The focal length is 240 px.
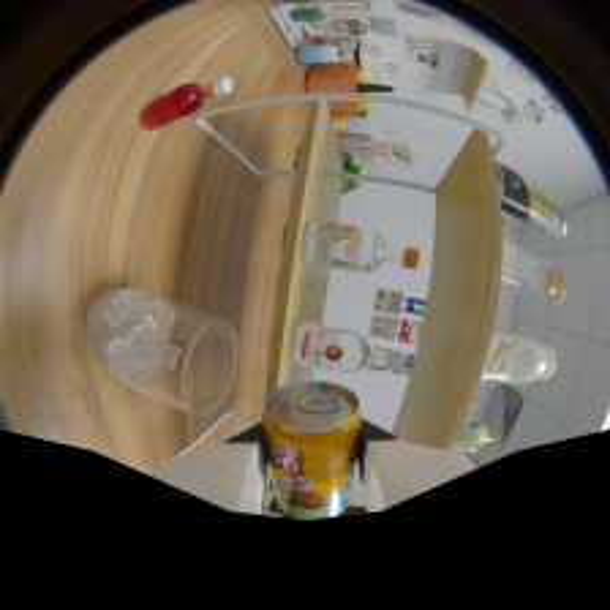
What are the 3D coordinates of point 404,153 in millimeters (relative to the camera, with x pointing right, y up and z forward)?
(584, 902, 1094)

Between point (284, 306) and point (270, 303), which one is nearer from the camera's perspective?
point (284, 306)

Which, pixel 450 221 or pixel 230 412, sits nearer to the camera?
pixel 450 221

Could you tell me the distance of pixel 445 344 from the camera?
0.23m

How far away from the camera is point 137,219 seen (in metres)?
0.18

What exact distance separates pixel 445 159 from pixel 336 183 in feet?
4.64

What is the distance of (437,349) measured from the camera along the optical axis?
25.3 centimetres

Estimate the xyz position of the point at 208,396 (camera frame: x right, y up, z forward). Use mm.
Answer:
(-65, -60, 143)

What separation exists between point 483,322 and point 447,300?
98mm

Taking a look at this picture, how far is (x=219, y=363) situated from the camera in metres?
0.16

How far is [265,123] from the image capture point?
351 millimetres

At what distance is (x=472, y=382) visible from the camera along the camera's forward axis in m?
0.15

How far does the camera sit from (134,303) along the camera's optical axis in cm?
13.2

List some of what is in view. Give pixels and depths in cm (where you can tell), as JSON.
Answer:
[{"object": "yellow can", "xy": [314, 447]}, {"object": "red label", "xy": [306, 344], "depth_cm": 19.8}, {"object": "clear glass", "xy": [162, 352]}, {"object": "two-tier wooden shelf", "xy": [306, 191], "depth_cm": 17.4}, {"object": "white cap", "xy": [224, 85]}, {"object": "wooden table", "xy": [151, 219], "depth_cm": 19.5}]

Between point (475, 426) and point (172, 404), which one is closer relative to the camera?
point (172, 404)

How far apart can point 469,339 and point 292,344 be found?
6.20 inches

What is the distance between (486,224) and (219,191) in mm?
329

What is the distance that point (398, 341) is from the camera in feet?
6.26
